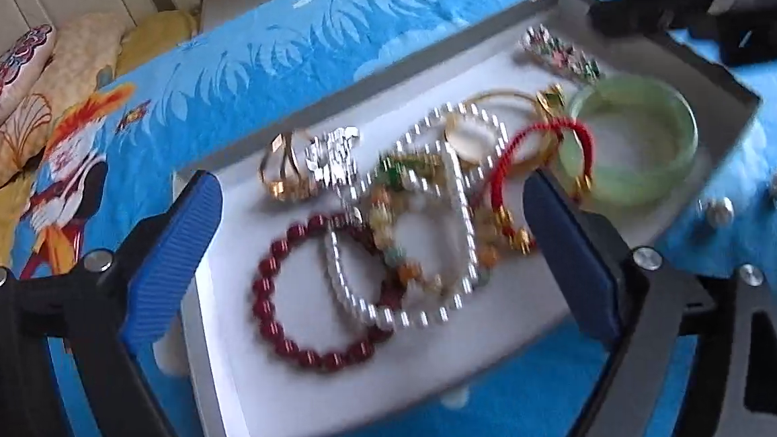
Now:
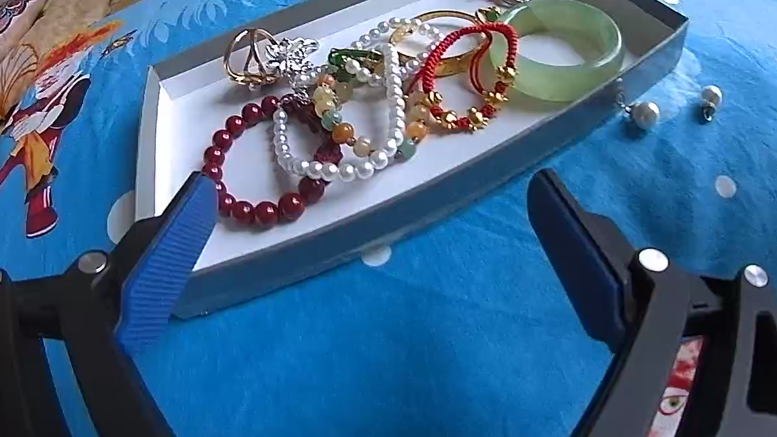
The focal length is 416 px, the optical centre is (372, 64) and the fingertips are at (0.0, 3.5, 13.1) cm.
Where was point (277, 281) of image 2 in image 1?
[355, 435]
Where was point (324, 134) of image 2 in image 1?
[387, 269]
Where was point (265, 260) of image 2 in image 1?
[346, 432]
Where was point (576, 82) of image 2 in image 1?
[653, 187]
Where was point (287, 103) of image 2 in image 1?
[338, 223]
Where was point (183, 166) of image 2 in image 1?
[228, 293]
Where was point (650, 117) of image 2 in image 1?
[724, 216]
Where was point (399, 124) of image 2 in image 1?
[472, 259]
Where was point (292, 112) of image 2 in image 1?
[344, 229]
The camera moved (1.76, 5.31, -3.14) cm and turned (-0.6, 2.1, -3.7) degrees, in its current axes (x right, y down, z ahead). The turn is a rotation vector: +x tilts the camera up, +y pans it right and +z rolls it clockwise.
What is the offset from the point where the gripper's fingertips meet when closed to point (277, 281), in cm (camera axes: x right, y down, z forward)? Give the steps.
Same point in image 1: (355, 435)
Lens distortion: too large to triangulate
Depth by eye ≈ 14.1 cm
Right of the camera ≈ -3.6 cm
Down from the camera ≈ 8.3 cm
Offset = (right, down, depth) − fingertips = (-3.6, 8.3, 14.1) − (0.0, 3.5, 13.1) = (-3.6, 4.8, 1.0) cm
If I closed now, would that point be between the fingertips? no
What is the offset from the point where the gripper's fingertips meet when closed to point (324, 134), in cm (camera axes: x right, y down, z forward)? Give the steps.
Same point in image 1: (387, 269)
Lens distortion: too large to triangulate
Depth by eye ≈ 20.1 cm
Right of the camera = (x − centre x) × depth ÷ focal length = (324 − 372) × 20.1 ÷ 416 = -2.3 cm
Down from the camera = (y − centre y) × depth ÷ focal length = (134 − 64) × 20.1 ÷ 416 = 3.4 cm
Offset = (right, down, depth) − fingertips = (-2.3, 3.4, 20.1) − (0.0, 3.5, 13.1) = (-2.3, -0.1, 7.0) cm
If I closed now, would that point be between the fingertips? no
